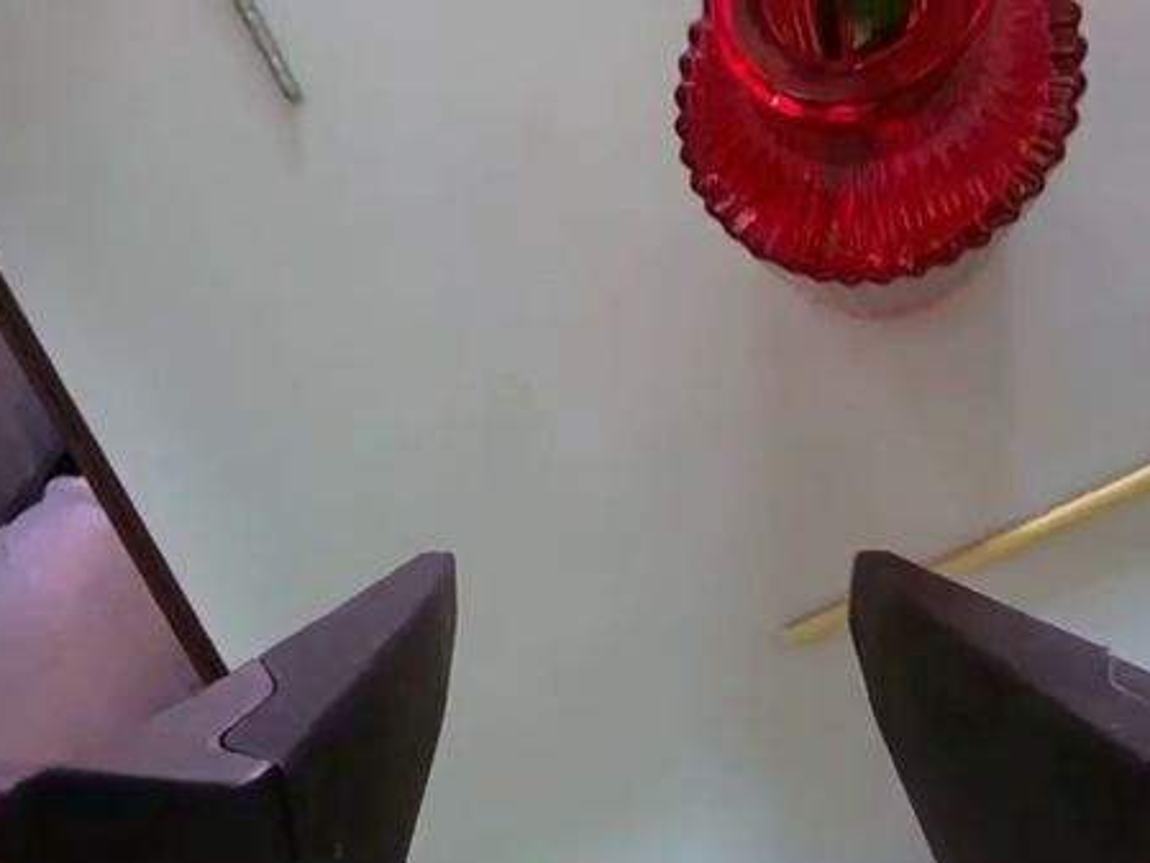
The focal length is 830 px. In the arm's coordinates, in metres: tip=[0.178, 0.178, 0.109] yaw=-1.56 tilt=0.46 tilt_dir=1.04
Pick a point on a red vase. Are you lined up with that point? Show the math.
Red vase: pixel (882, 129)
Going straight down, the gripper lands at: (812, 471)
Error right in the picture ≈ 0.024 m
Error up in the picture ≈ 0.059 m
Picture right, in the arm's axes = (cos(yaw), sin(yaw)) = (cos(-1.56), sin(-1.56)) = (0.011, -1.000)
Picture up, in the arm's axes = (-sin(yaw), cos(yaw)) = (1.000, 0.011)
Move = error right × picture right + error up × picture up = 0.024 × (0.011, -1.000) + 0.059 × (1.000, 0.011) = (0.059, -0.023) m
New position = tip + move = (0.178, 0.178) + (0.059, -0.023) = (0.237, 0.155) m
Distance to move = √(0.059² + (-0.023)²) = 0.063 m
Lined up (within 0.02 m)? 0.063 ≥ 0.02, so no
